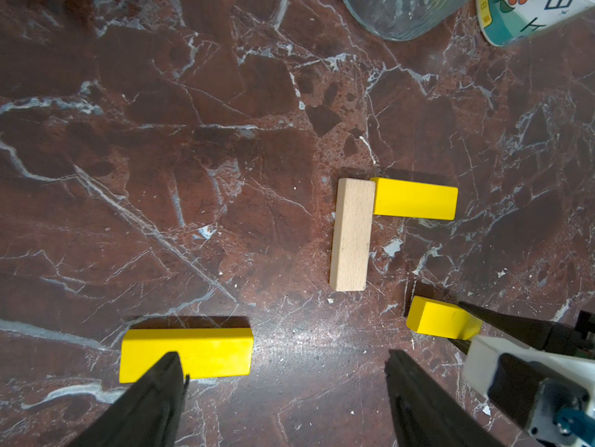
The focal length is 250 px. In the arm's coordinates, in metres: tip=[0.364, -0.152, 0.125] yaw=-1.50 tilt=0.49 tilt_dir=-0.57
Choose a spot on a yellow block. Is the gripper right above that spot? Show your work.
Yellow block: pixel (215, 351)
Spot straight below the gripper: (242, 278)
Gap right in the picture ≈ -0.022 m
Gap up in the picture ≈ -0.046 m
Picture right, in the arm's axes = (cos(yaw), sin(yaw)) = (cos(-1.50), sin(-1.50)) = (0.071, -0.997)
Picture up, in the arm's axes = (-sin(yaw), cos(yaw)) = (0.997, 0.071)
Move = gap right × picture right + gap up × picture up = -0.022 × (0.071, -0.997) + (-0.046) × (0.997, 0.071) = (-0.047, 0.019) m
Goal = tip + move = (0.364, -0.152) + (-0.047, 0.019) = (0.317, -0.133) m
Distance to move = √((-0.047)² + 0.019²) = 0.051 m
Lined up (within 0.02 m)? 0.051 ≥ 0.02, so no
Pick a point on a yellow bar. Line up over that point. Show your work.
Yellow bar: pixel (438, 319)
Spot straight below the gripper: (242, 278)
Gap right in the picture ≈ 0.181 m
Gap up in the picture ≈ -0.047 m
Picture right, in the arm's axes = (cos(yaw), sin(yaw)) = (cos(-1.50), sin(-1.50)) = (0.071, -0.997)
Picture up, in the arm's axes = (-sin(yaw), cos(yaw)) = (0.997, 0.071)
Move = gap right × picture right + gap up × picture up = 0.181 × (0.071, -0.997) + (-0.047) × (0.997, 0.071) = (-0.034, -0.184) m
Goal = tip + move = (0.364, -0.152) + (-0.034, -0.184) = (0.330, -0.336) m
Distance to move = √((-0.034)² + (-0.184)²) = 0.187 m
Lined up before the move (within 0.02 m)? 0.187 ≥ 0.02, so no
